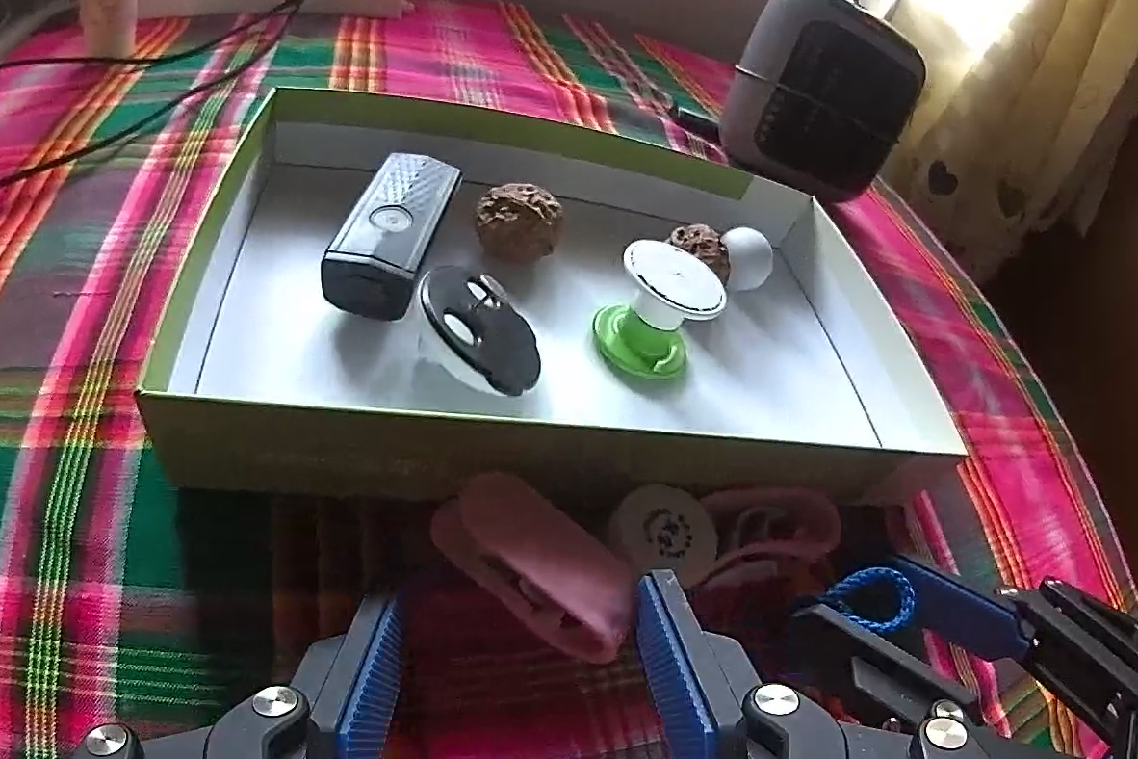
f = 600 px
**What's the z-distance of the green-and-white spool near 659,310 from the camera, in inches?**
About 6.7 inches.

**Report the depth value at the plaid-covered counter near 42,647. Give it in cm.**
About 9.3 centimetres.

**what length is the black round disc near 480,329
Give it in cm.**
About 4.0 centimetres.

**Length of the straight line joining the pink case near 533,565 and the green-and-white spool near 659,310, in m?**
About 0.090 metres.

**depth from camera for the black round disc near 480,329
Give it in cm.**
About 14.8 centimetres.

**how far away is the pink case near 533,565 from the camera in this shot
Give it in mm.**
About 117 millimetres.

